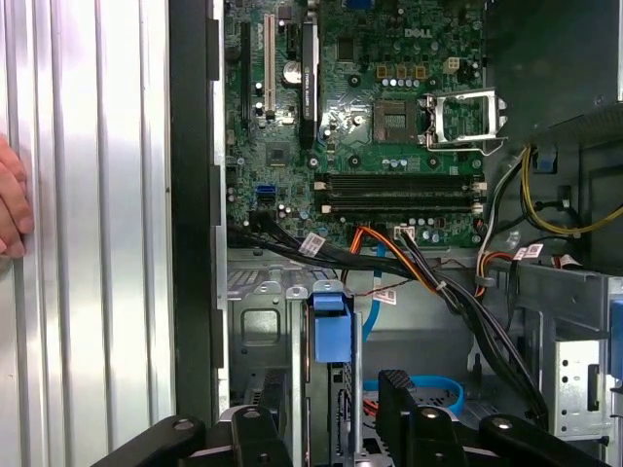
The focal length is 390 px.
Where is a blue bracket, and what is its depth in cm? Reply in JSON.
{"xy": [334, 316], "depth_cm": 22.3}
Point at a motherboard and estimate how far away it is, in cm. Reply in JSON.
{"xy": [332, 80], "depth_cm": 35.9}
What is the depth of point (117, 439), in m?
0.371
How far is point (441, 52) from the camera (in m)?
0.364
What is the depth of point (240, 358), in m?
0.371
